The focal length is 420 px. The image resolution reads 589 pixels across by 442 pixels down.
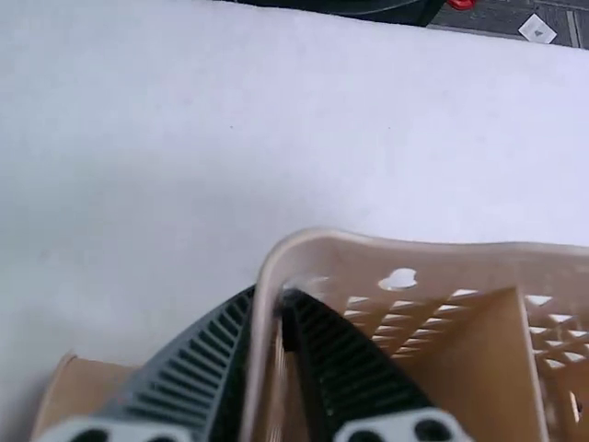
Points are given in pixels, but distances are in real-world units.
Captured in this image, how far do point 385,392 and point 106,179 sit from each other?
0.704ft

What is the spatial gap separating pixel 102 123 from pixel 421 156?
19.7 centimetres

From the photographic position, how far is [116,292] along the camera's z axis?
241 mm

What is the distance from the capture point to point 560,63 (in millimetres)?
278

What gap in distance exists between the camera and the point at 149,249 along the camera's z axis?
245mm

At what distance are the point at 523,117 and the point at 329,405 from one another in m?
0.261

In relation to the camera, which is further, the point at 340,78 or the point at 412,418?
the point at 340,78

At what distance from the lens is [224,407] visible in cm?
8.7

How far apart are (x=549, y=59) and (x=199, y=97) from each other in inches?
9.10

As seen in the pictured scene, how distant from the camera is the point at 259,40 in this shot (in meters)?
0.269

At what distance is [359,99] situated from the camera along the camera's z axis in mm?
266

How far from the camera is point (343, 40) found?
0.271 meters

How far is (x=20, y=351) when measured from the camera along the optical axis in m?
0.233

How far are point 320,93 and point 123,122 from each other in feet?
0.403

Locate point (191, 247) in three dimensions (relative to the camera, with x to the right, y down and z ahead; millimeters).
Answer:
(-55, 19, 247)

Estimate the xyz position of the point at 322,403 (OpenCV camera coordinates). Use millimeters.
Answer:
(7, 37, 84)

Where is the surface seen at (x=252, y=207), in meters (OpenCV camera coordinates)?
(-0.020, -0.005, 0.253)

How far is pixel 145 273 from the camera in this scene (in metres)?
0.243

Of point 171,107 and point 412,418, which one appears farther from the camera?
point 171,107
